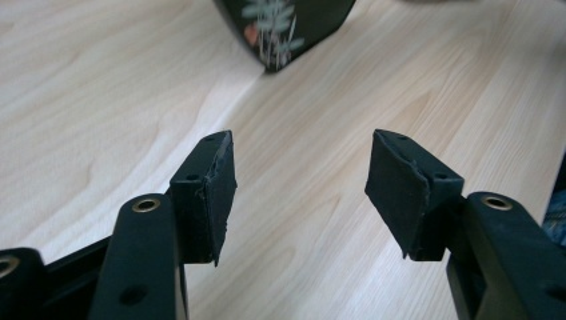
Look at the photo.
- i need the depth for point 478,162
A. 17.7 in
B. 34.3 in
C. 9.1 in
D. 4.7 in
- C
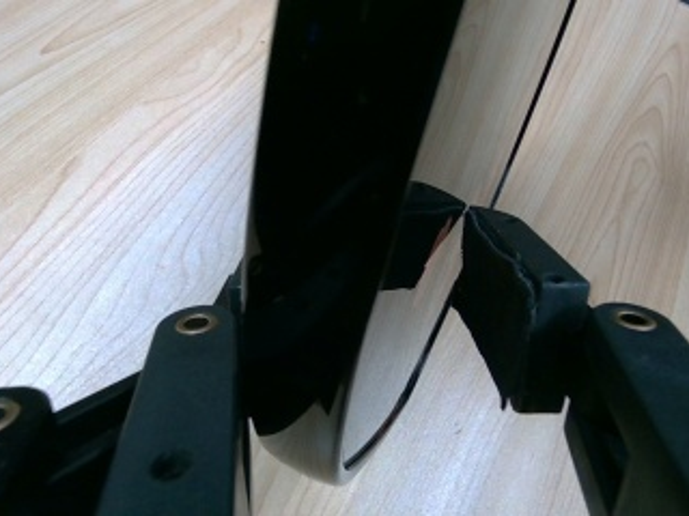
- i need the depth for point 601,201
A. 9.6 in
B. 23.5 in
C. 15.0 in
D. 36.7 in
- A
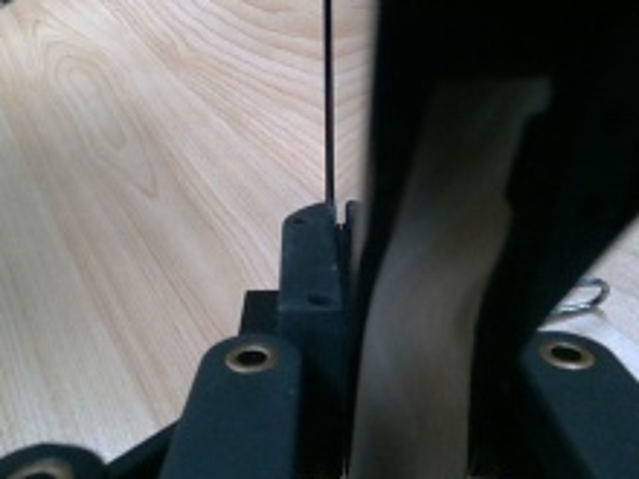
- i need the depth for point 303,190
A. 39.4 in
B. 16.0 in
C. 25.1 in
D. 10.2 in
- D
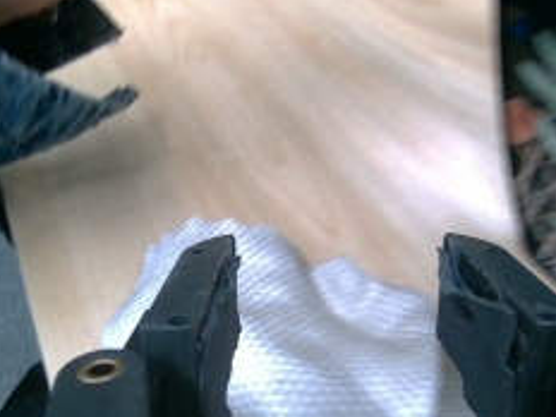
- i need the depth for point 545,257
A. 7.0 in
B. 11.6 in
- A
